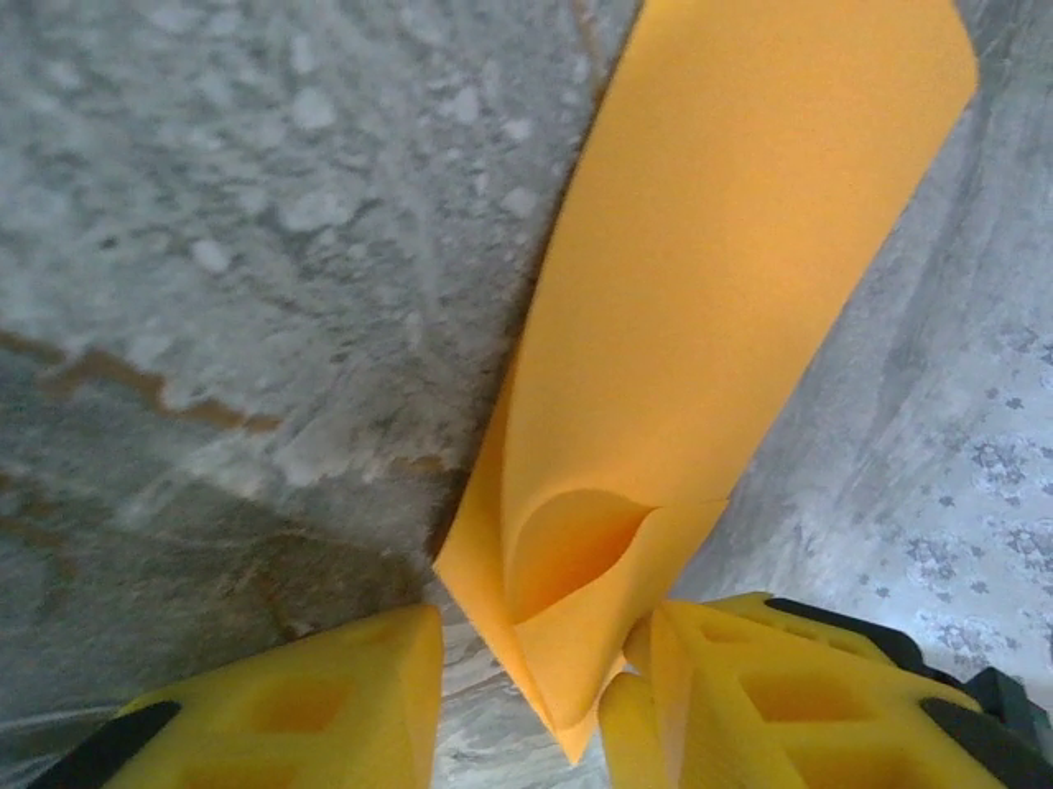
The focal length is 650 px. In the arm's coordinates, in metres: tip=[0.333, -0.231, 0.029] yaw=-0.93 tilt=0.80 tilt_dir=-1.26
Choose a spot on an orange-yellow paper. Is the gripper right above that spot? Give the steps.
Orange-yellow paper: at (765, 138)
Where the gripper would land: (487, 585)
Gap right in the image ≈ 0.055 m
Gap up in the image ≈ 0.056 m
Image right, in the arm's axes = (cos(yaw), sin(yaw)) = (cos(-0.93), sin(-0.93)) = (0.598, -0.802)
Image up, in the arm's axes = (-sin(yaw), cos(yaw)) = (0.802, 0.598)
Move = gap right × image right + gap up × image up = 0.055 × (0.598, -0.802) + 0.056 × (0.802, 0.598) = (0.078, -0.011) m
Target = tip + move = (0.333, -0.231) + (0.078, -0.011) = (0.411, -0.242) m
Length of the move = √(0.078² + (-0.011)²) = 0.079 m
Lined up (within 0.02 m)? 0.079 ≥ 0.02, so no
